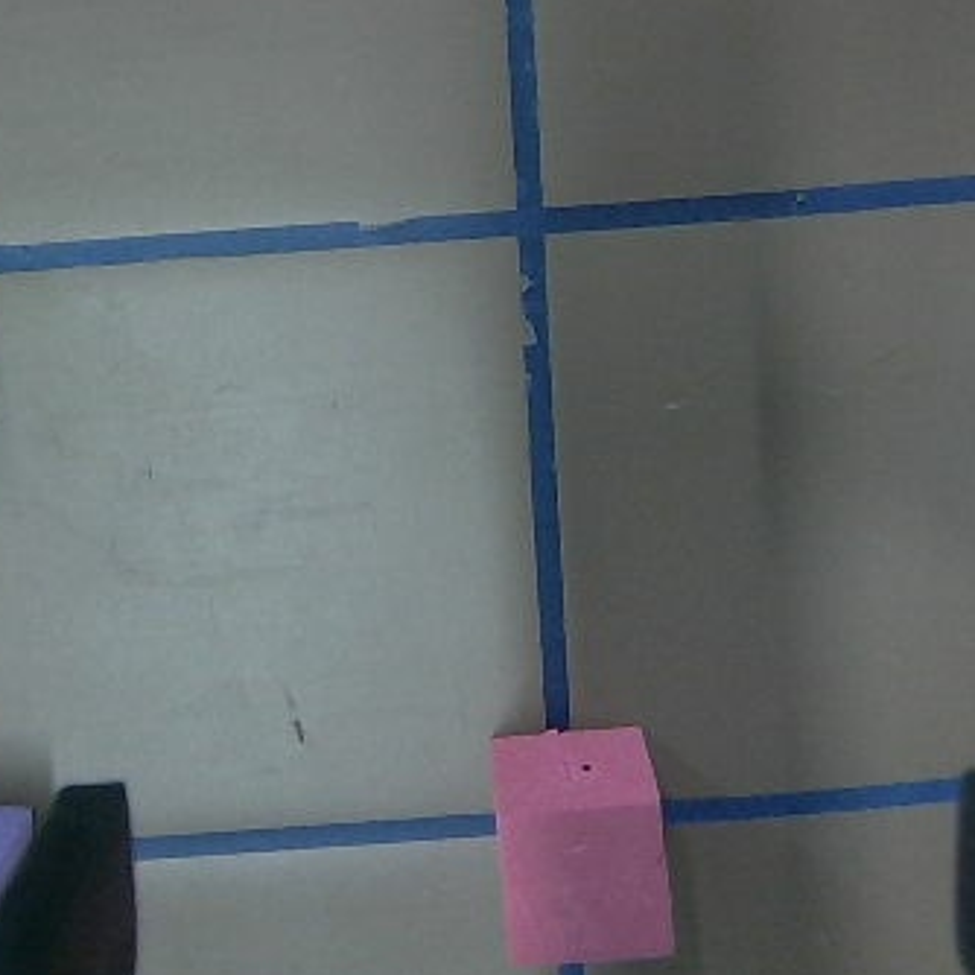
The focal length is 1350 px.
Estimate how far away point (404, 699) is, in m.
0.533
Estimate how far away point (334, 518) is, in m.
0.523
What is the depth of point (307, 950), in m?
0.548
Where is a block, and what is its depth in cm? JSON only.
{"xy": [576, 795], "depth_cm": 49.8}
